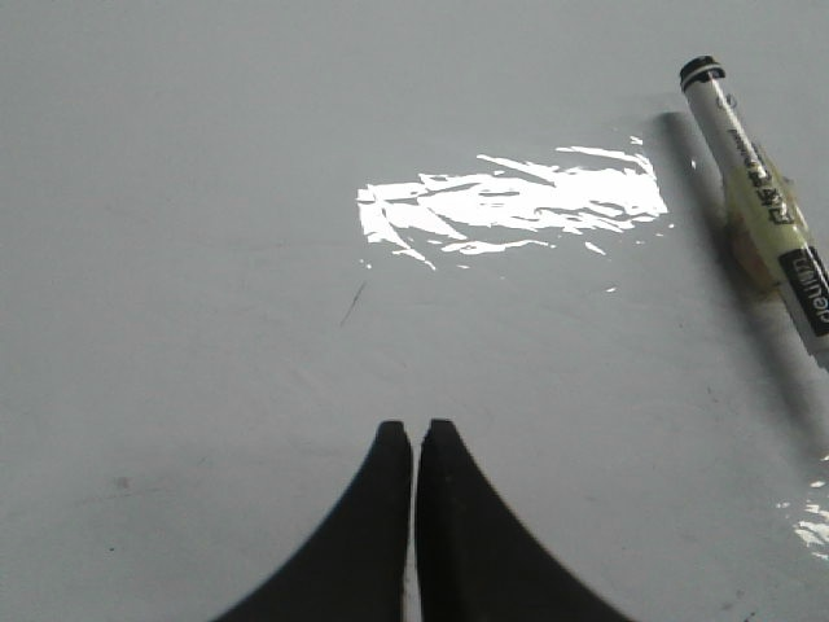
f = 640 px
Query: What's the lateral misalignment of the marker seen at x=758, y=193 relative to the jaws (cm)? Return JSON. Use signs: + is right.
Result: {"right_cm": 11.6}
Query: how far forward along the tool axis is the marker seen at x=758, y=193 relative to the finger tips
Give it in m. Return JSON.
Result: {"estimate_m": 0.112}
